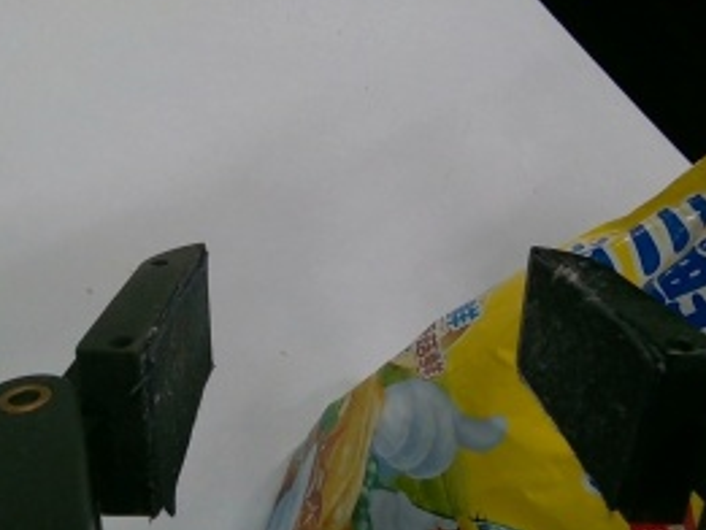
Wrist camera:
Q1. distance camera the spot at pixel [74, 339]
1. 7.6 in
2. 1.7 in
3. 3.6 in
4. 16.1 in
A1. 1. 7.6 in

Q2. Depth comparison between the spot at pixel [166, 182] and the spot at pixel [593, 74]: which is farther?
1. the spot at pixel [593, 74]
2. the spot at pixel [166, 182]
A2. 1. the spot at pixel [593, 74]

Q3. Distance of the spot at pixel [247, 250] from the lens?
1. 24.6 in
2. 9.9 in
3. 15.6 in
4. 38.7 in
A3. 2. 9.9 in

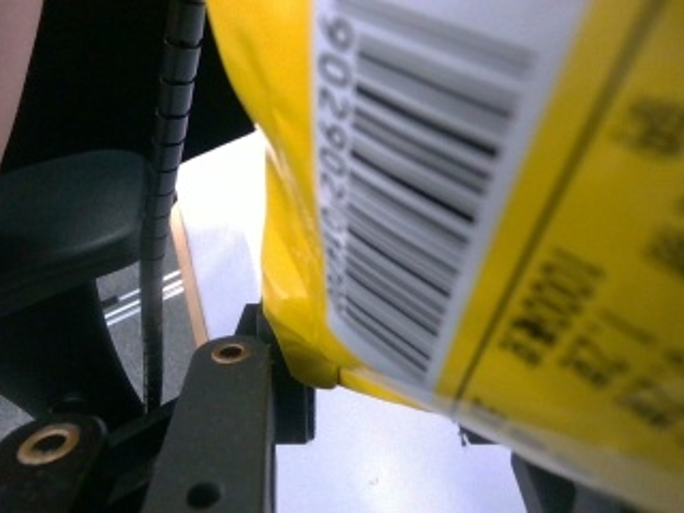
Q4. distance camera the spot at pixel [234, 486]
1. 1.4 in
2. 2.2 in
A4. 2. 2.2 in

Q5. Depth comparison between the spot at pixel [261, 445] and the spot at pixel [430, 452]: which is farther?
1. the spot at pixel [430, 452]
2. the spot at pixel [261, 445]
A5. 1. the spot at pixel [430, 452]

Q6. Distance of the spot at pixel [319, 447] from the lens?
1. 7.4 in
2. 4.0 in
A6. 1. 7.4 in

